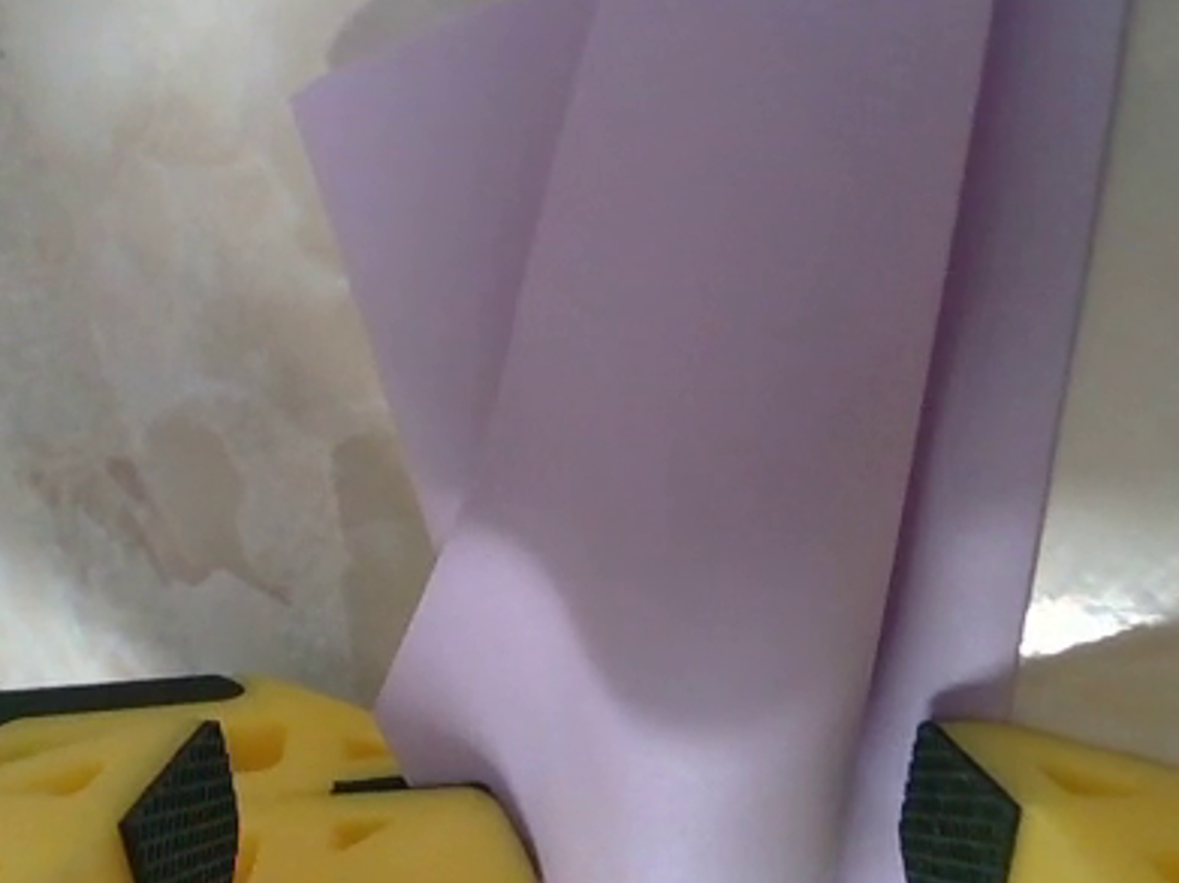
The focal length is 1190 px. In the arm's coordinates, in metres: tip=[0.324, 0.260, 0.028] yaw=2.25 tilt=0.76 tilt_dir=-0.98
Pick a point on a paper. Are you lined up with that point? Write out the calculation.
Paper: pixel (652, 212)
Spot straight below the gripper: (740, 650)
Error right in the picture ≈ -0.013 m
Error up in the picture ≈ 0.038 m
Picture right, in the arm's axes = (cos(yaw), sin(yaw)) = (cos(2.25), sin(2.25)) = (-0.628, 0.778)
Picture up, in the arm's axes = (-sin(yaw), cos(yaw)) = (-0.778, -0.628)
Move = error right × picture right + error up × picture up = -0.013 × (-0.628, 0.778) + 0.038 × (-0.778, -0.628) = (-0.021, -0.034) m
New position = tip + move = (0.324, 0.260) + (-0.021, -0.034) = (0.303, 0.226) m
Distance to move = √((-0.021)² + (-0.034)²) = 0.040 m
Lined up (within 0.02 m)? 0.040 ≥ 0.02, so no
